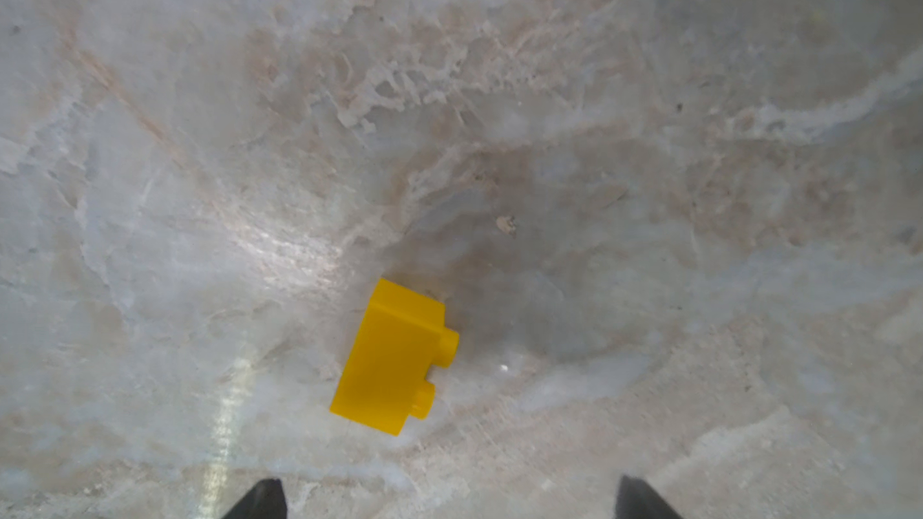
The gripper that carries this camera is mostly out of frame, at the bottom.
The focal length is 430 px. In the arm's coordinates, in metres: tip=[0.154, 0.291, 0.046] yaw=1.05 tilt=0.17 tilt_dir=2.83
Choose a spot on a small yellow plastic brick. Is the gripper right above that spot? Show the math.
Small yellow plastic brick: pixel (403, 340)
Spot straight below the gripper: (453, 404)
Offset right in the picture ≈ -0.011 m
Offset up in the picture ≈ 0.027 m
Picture right, in the arm's axes = (cos(yaw), sin(yaw)) = (cos(1.05), sin(1.05)) = (0.498, 0.867)
Picture up, in the arm's axes = (-sin(yaw), cos(yaw)) = (-0.867, 0.498)
Move = offset right × picture right + offset up × picture up = -0.011 × (0.498, 0.867) + 0.027 × (-0.867, 0.498) = (-0.029, 0.004) m
Goal = tip + move = (0.154, 0.291) + (-0.029, 0.004) = (0.125, 0.295) m
Length of the move = √((-0.029)² + 0.004²) = 0.029 m
Lined up (within 0.02 m)? 0.029 ≥ 0.02, so no
